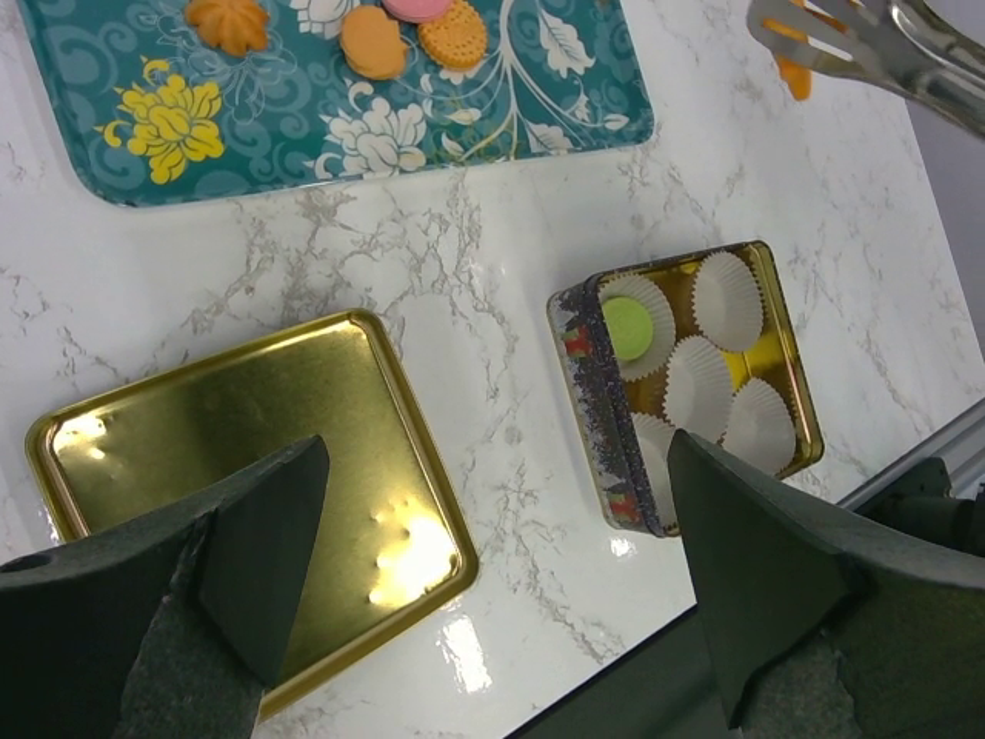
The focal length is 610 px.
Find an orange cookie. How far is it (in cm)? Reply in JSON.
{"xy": [374, 50], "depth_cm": 35.4}
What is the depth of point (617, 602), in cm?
41.1
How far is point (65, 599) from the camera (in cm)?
6.0
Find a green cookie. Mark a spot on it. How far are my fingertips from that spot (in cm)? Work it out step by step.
Where the fingertips would meet: pixel (494, 448), depth ≈ 14.9 cm
Green cookie: pixel (627, 319), depth ≈ 41.7 cm
Forward = object depth − fingertip depth = 41.7 − 14.9 = 26.8 cm
Right of the fingertips ≈ 8.9 cm
Down from the fingertips ≈ -5.5 cm
Total distance = √(forward² + right² + down²) = √(26.8² + 8.9² + (-5.5)²) = 28.8 cm
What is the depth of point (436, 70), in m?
0.39
